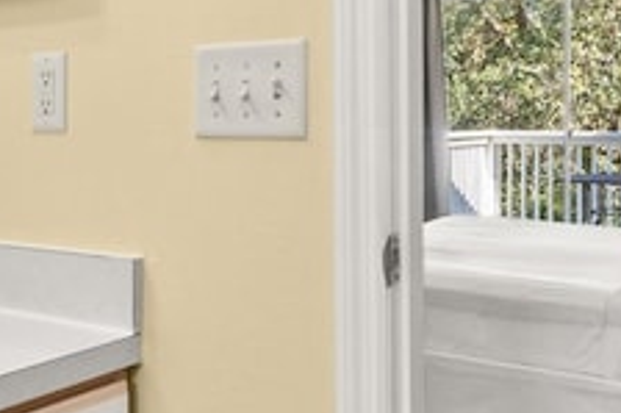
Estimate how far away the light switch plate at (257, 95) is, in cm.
107.9
